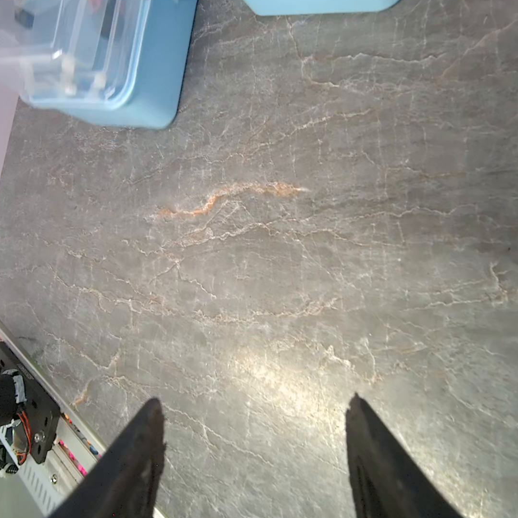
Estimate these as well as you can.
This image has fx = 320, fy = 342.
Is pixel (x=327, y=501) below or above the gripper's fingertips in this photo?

below

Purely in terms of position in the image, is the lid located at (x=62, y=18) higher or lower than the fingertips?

higher

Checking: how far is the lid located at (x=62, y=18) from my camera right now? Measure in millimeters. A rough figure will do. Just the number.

286

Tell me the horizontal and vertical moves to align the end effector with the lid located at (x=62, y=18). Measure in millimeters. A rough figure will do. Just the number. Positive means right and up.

-170, 122

